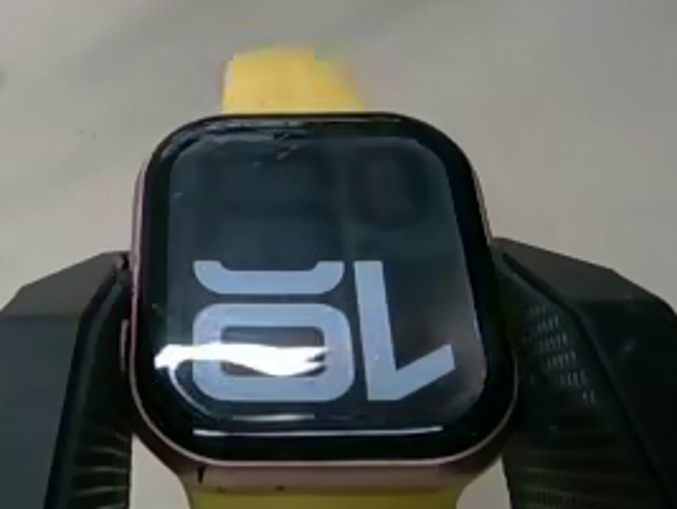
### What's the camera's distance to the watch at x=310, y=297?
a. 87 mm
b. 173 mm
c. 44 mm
a

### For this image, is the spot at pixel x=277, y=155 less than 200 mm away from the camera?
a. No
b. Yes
b

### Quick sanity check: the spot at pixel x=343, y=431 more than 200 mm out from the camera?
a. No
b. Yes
a

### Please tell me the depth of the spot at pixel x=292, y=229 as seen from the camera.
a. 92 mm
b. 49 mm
a

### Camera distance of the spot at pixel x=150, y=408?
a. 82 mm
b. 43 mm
a

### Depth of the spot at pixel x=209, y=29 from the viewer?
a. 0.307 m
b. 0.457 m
a

